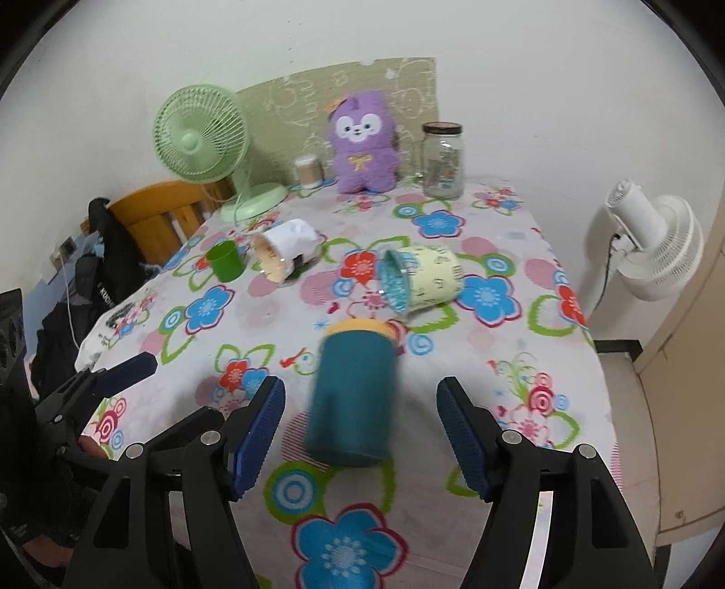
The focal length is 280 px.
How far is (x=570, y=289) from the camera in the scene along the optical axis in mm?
287

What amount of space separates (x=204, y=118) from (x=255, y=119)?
0.216m

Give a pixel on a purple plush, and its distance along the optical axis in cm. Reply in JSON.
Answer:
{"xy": [365, 141], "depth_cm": 46.8}

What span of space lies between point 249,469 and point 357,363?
0.132 meters

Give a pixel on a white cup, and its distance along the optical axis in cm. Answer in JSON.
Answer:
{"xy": [288, 254], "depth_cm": 33.4}

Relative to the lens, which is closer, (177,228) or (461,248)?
(461,248)

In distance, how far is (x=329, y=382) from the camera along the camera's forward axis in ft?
0.639

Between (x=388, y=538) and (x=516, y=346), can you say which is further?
(x=516, y=346)

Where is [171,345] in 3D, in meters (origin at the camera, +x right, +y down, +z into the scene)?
(-0.261, 0.049, 0.319)

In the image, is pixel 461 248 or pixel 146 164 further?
pixel 146 164

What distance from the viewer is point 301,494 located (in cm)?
18.3

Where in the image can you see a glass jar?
(443, 159)

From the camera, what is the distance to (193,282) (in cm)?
41.4

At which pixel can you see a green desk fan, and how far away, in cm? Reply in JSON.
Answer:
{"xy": [204, 145], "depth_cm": 39.0}

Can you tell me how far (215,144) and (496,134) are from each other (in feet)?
1.906

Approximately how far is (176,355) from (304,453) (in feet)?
0.742

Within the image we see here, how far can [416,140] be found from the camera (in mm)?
529

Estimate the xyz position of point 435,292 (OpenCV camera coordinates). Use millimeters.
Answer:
(72, -17, 261)

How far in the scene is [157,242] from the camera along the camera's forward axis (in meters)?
0.819

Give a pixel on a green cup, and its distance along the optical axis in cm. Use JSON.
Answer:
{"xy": [224, 261], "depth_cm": 37.2}

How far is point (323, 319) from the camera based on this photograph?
0.312 metres

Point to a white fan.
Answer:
(653, 245)

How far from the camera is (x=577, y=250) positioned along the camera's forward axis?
617 millimetres
